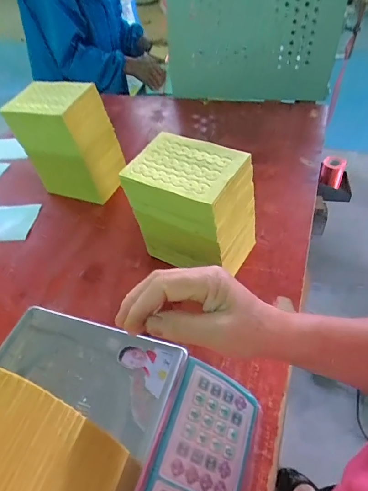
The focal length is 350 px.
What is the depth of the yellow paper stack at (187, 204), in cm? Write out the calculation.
Edge pixels: (185, 136), (185, 267)
True size ≈ 21.4 cm
Apparent size = 267 − 136 = 131 px
Depth = focal length × true size ÷ apparent size = 350 × 21.4 ÷ 131 = 57.2 cm
